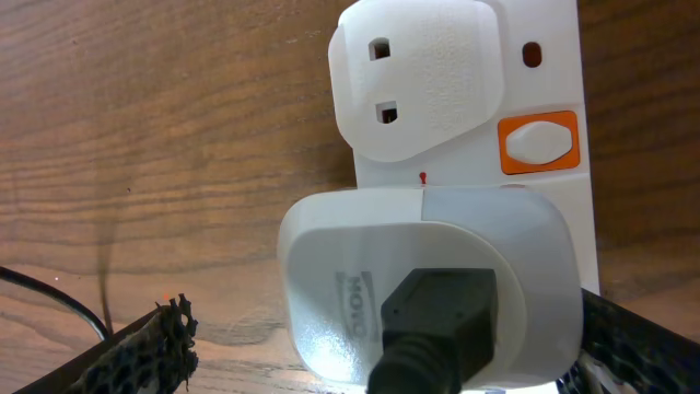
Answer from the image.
Operator: From the camera's point of view, which is nearer: the surface at 323,159 or the white plug at 328,263?
Robot: the white plug at 328,263
Operator: Of the surface at 548,227 and the surface at 185,24, which lies nearer to the camera?
Robot: the surface at 548,227
Operator: Quick one: the surface at 527,154 or the surface at 300,167, which is farther out from the camera?
Robot: the surface at 300,167
Operator: Estimate how far from the lens the surface at 261,226 is.
Robot: about 15.8cm
Operator: Say the depth of the surface at 675,367.
Robot: about 5.5cm
Operator: how far is the white plug at 328,263 from the surface at 548,227 in real life
Robot: about 4.8cm
